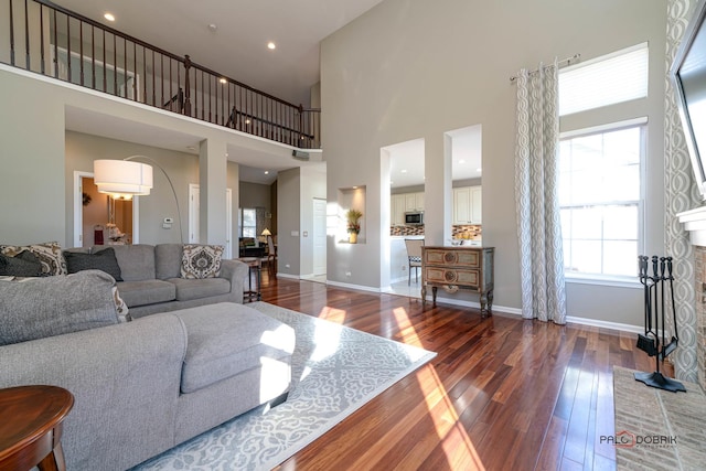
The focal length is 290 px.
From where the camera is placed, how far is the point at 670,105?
7.93 feet

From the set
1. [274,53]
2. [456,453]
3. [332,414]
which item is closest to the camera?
[456,453]

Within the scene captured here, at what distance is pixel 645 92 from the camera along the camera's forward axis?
306 cm

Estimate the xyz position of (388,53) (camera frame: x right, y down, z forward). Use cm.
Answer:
(64, -324, 524)

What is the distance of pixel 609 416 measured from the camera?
173cm

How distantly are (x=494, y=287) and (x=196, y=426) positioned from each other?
378 centimetres

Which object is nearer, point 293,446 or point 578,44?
point 293,446

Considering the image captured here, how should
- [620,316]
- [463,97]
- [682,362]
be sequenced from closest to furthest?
1. [682,362]
2. [620,316]
3. [463,97]

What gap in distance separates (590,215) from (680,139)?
4.59 ft

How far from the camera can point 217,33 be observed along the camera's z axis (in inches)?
241

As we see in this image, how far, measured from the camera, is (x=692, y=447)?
4.31 feet

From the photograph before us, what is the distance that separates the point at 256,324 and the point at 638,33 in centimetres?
462

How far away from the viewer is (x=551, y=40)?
3600mm

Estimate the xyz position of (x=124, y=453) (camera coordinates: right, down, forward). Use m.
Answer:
(-0.97, 0.93, 1.25)

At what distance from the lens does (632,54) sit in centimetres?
317

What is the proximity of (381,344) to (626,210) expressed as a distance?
10.4 ft

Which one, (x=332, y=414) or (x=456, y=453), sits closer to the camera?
(x=456, y=453)

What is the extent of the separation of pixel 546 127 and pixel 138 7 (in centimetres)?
710

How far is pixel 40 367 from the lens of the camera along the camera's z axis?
104cm

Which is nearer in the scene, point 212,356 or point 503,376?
point 212,356

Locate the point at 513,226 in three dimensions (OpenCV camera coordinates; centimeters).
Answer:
(212, -12, 389)

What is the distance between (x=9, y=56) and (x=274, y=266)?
236 inches

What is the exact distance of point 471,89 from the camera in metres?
4.22
